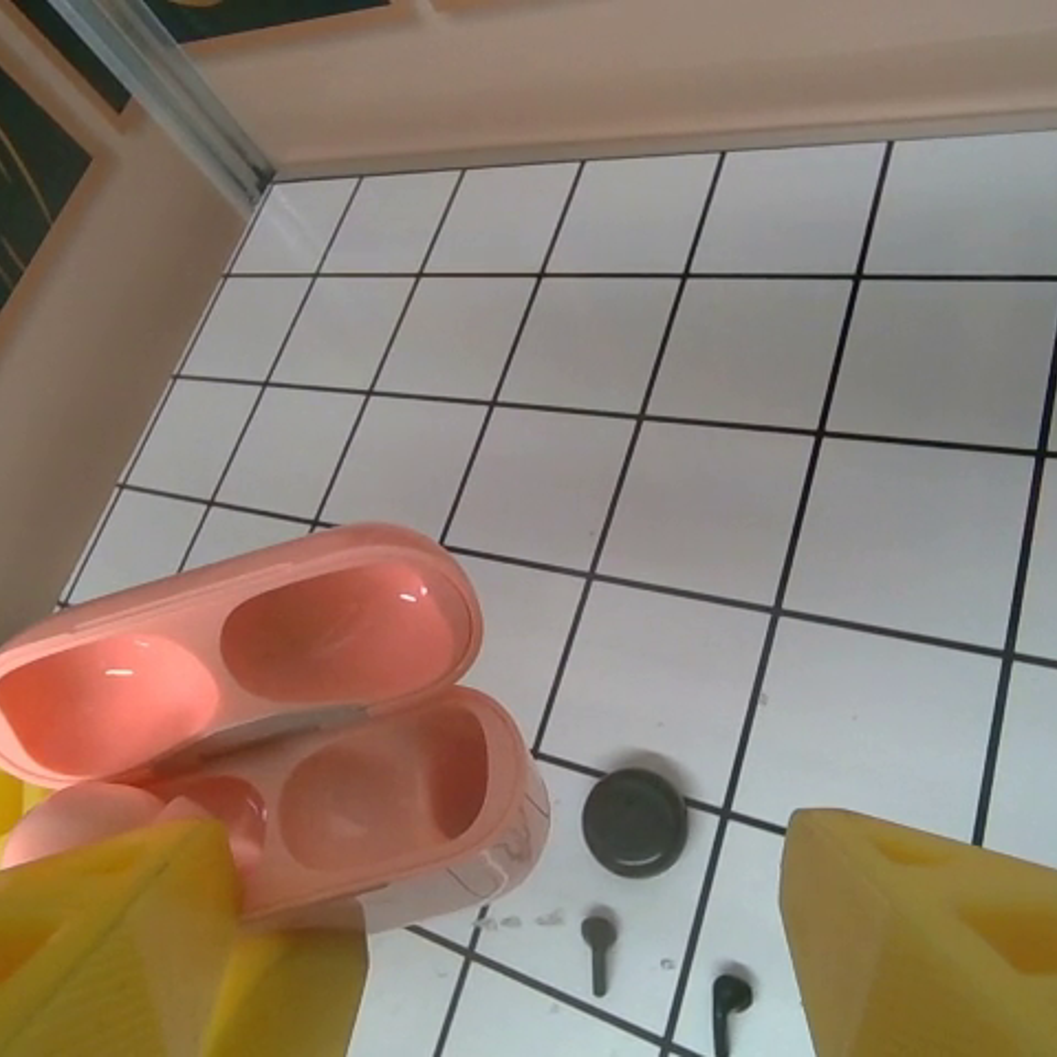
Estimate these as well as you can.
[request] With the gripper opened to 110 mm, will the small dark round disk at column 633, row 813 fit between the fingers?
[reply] Yes
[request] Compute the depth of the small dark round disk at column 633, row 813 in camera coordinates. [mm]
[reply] Close to 398 mm.
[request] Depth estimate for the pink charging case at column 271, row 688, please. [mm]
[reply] The pink charging case at column 271, row 688 sits about 110 mm away.
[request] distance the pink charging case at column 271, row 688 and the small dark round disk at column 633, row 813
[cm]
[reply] Estimated: 32.1 cm.
